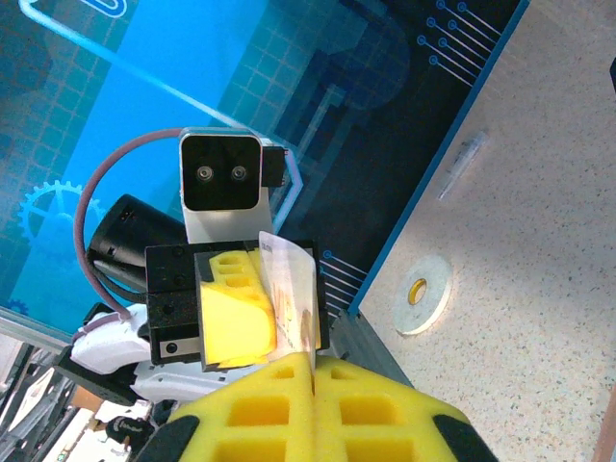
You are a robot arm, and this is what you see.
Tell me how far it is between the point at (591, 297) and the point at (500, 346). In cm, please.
10 centimetres.
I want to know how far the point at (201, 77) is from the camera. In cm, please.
68 centimetres.
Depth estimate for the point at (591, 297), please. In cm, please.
31 centimetres.
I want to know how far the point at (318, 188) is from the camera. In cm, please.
74 centimetres.
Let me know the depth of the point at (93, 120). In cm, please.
67 centimetres.
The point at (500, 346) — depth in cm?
37 centimetres.
